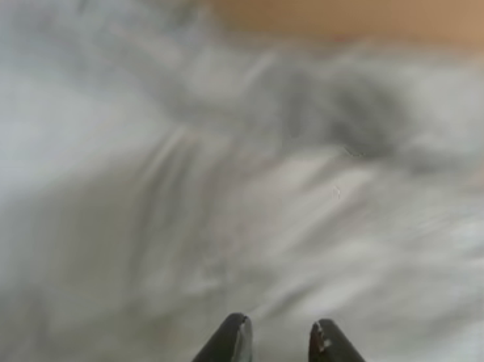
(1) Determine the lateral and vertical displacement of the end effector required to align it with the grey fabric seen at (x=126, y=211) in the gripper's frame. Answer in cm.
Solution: 8.3 left, 4.0 down
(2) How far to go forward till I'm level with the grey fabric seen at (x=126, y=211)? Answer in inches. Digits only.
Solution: 5.0
